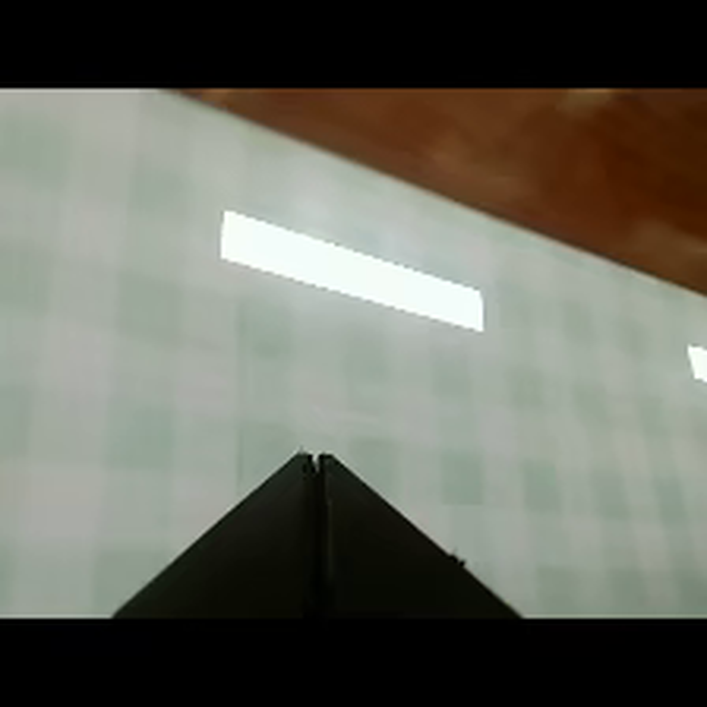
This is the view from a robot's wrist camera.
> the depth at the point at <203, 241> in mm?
Estimated at 498 mm.
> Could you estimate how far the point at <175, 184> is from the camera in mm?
Its depth is about 501 mm.
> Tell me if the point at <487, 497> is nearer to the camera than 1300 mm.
yes
